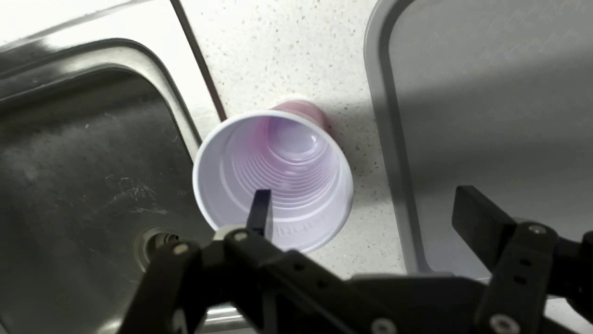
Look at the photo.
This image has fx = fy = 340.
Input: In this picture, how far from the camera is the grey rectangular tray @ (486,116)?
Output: 0.275 m
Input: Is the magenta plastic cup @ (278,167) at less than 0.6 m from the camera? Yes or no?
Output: Yes
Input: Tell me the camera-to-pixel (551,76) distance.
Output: 0.259 m
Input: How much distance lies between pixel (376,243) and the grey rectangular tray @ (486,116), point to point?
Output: 0.150 m
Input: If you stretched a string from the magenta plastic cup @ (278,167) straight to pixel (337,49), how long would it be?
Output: 0.108 m
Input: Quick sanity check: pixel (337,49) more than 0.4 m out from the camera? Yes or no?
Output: No
